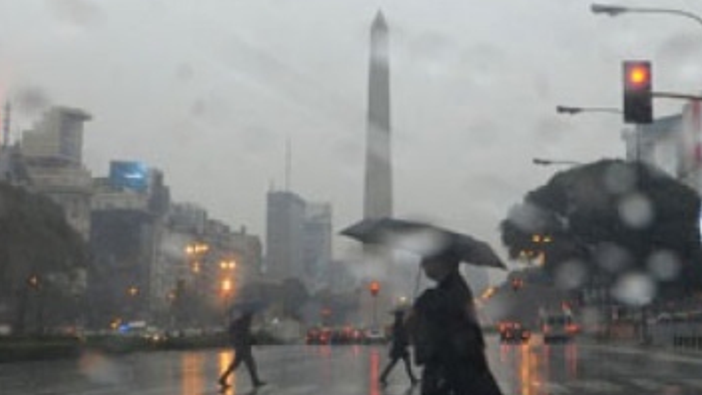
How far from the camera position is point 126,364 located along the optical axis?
46313 mm

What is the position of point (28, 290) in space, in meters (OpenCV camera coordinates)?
(-16.70, 4.76, 70.48)

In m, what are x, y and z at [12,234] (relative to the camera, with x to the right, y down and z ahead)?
(-14.89, 1.57, 59.74)

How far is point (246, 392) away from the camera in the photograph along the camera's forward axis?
25321 millimetres

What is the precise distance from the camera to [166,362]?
4815cm

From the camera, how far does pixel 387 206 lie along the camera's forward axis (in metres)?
77.2

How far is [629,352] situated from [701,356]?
34.6 ft

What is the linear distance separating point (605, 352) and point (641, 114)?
3738 cm

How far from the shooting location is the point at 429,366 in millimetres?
7737

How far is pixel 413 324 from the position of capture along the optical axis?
7.72 metres

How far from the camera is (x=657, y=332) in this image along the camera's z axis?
7793cm

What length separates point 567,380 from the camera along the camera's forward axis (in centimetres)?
2853

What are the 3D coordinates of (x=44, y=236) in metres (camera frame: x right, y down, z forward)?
(-13.95, 1.72, 61.71)

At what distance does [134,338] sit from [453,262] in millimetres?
60041

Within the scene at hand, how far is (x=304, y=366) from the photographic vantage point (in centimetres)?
4041
